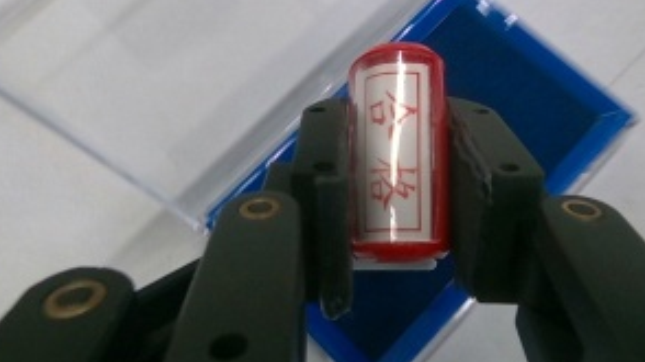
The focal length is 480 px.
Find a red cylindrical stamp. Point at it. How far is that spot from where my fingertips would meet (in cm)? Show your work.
Where the fingertips would meet: at (383, 163), depth: about 10.8 cm
Red cylindrical stamp: at (398, 134), depth: about 10.2 cm
Ahead = object depth - fingertip depth = 10.2 - 10.8 = -0.6 cm
Right of the fingertips: about 0.3 cm
Down from the fingertips: about -0.6 cm
Total distance = sqrt(ahead^2 + right^2 + down^2) = sqrt((-0.6)^2 + 0.3^2 + (-0.6)^2) = 0.9 cm
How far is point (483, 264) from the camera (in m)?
0.089
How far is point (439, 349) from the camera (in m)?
0.166
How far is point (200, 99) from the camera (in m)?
0.190
